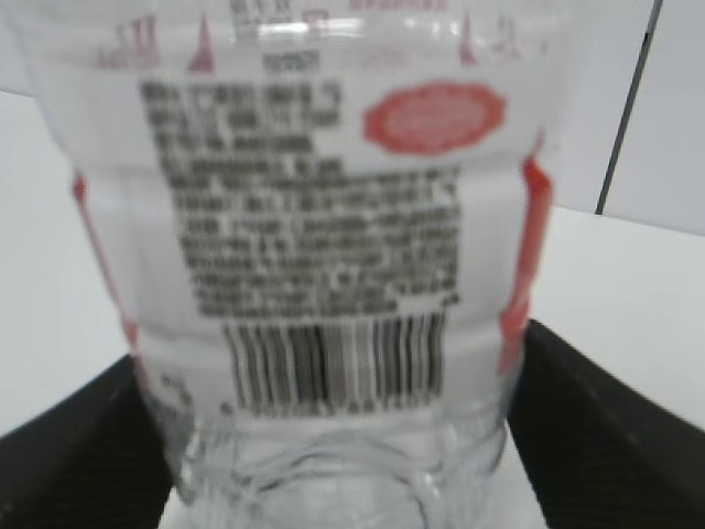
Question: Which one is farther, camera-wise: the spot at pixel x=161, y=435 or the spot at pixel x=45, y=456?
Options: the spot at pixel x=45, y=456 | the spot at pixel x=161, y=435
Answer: the spot at pixel x=161, y=435

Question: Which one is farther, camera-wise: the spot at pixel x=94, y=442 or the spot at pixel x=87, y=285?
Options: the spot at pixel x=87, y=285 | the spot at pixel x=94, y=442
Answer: the spot at pixel x=87, y=285

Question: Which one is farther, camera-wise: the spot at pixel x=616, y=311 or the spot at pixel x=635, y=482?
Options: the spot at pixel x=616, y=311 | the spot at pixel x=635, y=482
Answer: the spot at pixel x=616, y=311

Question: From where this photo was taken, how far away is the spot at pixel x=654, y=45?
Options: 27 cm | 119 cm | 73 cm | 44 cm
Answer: 27 cm

